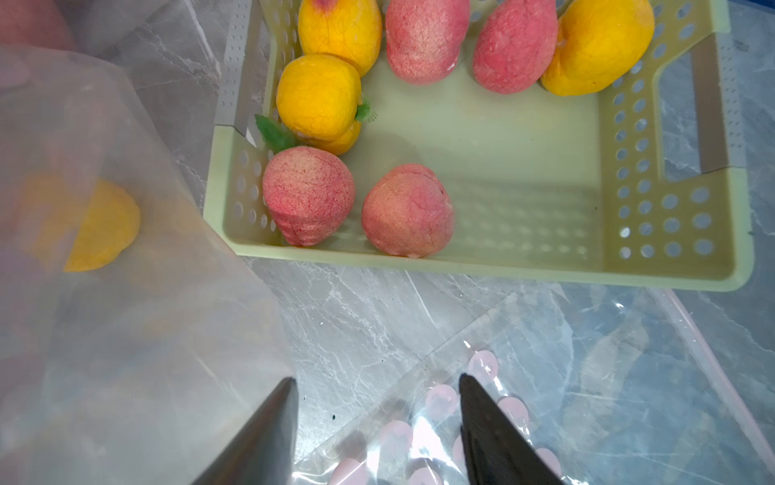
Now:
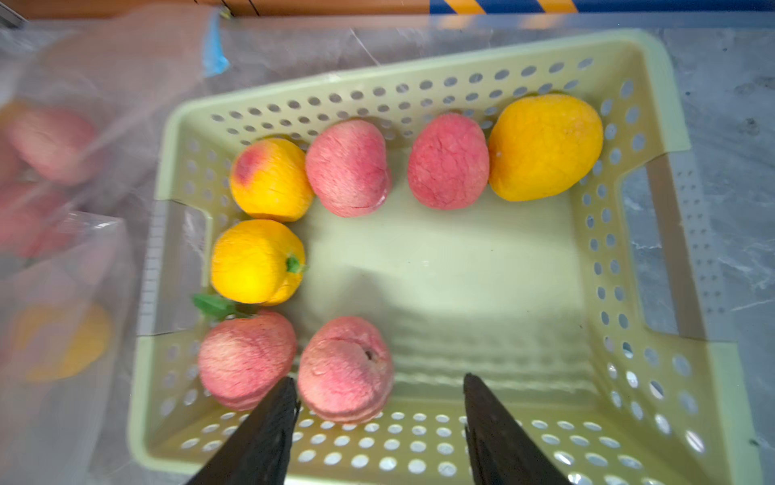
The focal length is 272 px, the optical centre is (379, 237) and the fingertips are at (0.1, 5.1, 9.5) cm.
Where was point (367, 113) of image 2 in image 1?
out of view
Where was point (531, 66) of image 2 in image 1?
out of view
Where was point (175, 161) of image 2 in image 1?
out of view
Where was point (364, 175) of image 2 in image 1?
[456, 22]
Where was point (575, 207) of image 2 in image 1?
[603, 111]
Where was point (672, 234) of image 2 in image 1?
[709, 95]
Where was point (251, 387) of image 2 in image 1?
[326, 207]
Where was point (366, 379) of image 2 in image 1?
[444, 206]
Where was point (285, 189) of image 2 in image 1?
[366, 28]
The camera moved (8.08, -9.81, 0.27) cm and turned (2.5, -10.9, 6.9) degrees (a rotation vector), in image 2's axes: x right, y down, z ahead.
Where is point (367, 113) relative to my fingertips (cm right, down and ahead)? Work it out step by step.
Match in image 1: out of view, so can't triangulate
Depth ≈ 19.2 cm
Right of the camera ≈ -0.8 cm
Down from the camera ≈ -8.1 cm
From the fingertips = (right, down, depth) - fingertips = (-0.8, -8.1, 19.2) - (0.1, 5.1, 9.5) = (-0.9, -13.2, 9.7) cm
Between the fingers? no
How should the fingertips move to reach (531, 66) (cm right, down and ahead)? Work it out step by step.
Match in image 1: out of view, so can't triangulate
Depth ≈ 15.6 cm
Right of the camera ≈ 8.8 cm
Down from the camera ≈ -9.1 cm
From the fingertips = (right, down, depth) - fingertips = (8.8, -9.1, 15.6) - (0.1, 5.1, 9.5) = (8.7, -14.2, 6.1) cm
Between the fingers? no
